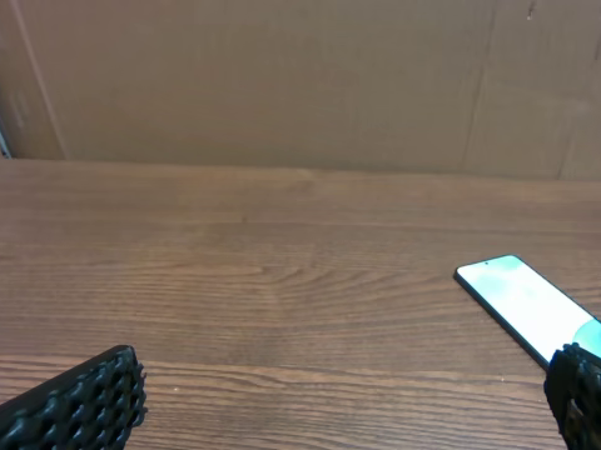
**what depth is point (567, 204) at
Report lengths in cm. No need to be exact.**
51 cm

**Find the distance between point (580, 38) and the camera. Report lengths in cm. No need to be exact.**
49 cm

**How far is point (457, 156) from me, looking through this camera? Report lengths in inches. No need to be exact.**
23 in

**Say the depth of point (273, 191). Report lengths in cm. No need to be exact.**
56 cm

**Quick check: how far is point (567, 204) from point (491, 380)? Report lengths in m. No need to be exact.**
0.34 m

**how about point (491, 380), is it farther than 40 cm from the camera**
no

